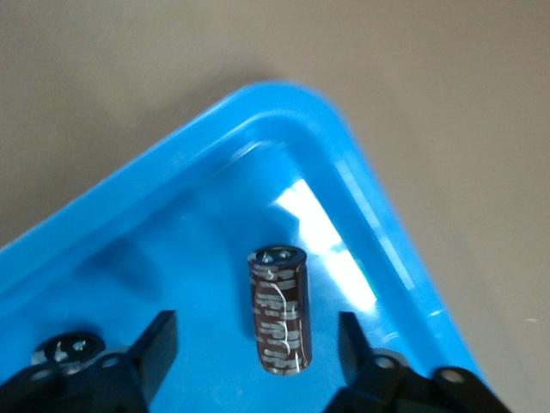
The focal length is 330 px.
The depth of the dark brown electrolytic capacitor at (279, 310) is 15.3 centimeters.
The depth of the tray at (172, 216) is 16.3 centimeters.
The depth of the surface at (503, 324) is 22.0 centimeters.
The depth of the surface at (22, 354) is 16.4 centimeters.
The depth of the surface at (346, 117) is 17.1 centimeters.
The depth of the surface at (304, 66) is 16.2 centimeters.
